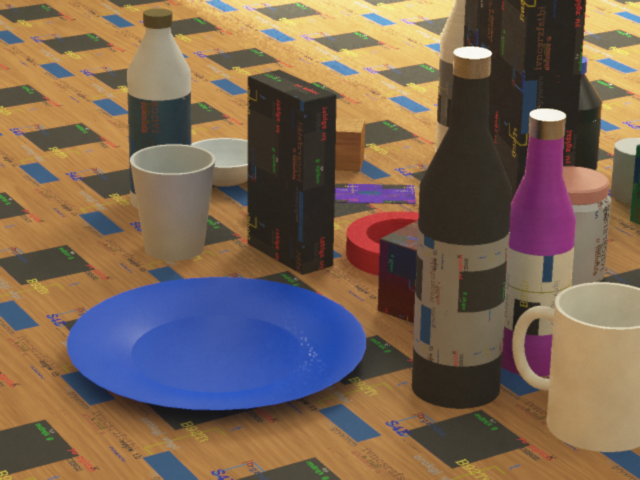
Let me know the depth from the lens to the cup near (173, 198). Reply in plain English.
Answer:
About 1.81 m.
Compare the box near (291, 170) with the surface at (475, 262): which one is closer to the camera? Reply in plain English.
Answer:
The surface at (475, 262) is closer.
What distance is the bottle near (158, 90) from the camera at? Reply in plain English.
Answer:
I'd estimate 1.91 m.
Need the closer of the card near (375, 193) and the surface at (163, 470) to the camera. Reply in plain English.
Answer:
The surface at (163, 470), I think.
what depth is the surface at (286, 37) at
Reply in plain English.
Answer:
Somewhere near 2.54 m.
